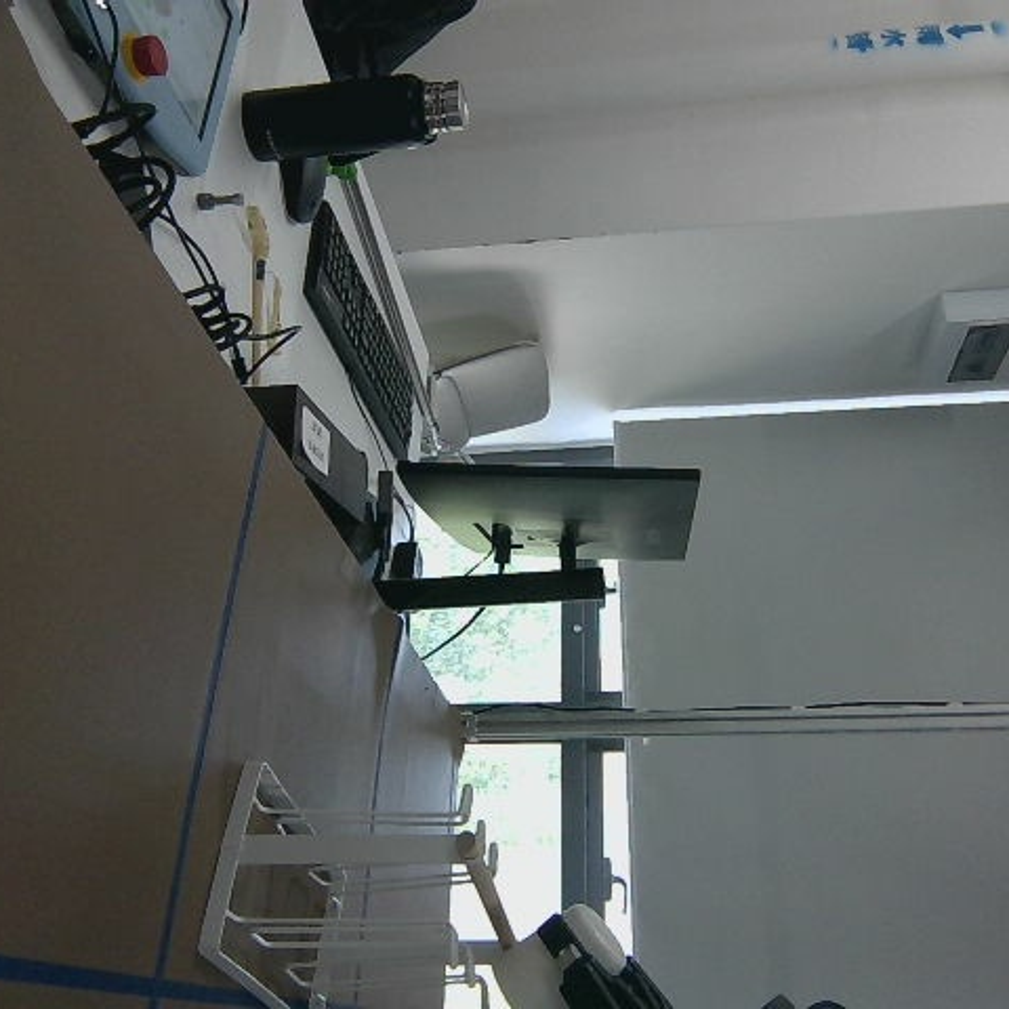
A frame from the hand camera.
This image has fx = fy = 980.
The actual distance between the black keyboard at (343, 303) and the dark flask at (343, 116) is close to 11.8 in.
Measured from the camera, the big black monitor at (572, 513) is 44.6 in away.
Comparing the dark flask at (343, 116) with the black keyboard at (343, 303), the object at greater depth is the black keyboard.
